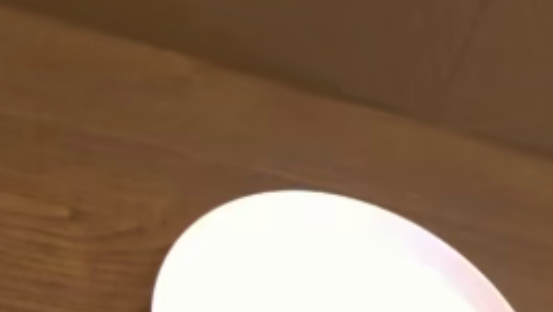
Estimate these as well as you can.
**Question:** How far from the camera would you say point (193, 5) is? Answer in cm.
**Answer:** approx. 58.5 cm

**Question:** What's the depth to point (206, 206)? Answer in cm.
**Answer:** approx. 41.5 cm

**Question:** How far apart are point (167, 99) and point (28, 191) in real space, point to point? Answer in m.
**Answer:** approx. 0.156 m

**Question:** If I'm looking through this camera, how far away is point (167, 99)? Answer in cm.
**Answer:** approx. 51.7 cm

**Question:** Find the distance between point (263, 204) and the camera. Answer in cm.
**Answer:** approx. 34.0 cm

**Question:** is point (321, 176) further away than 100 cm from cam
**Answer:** no

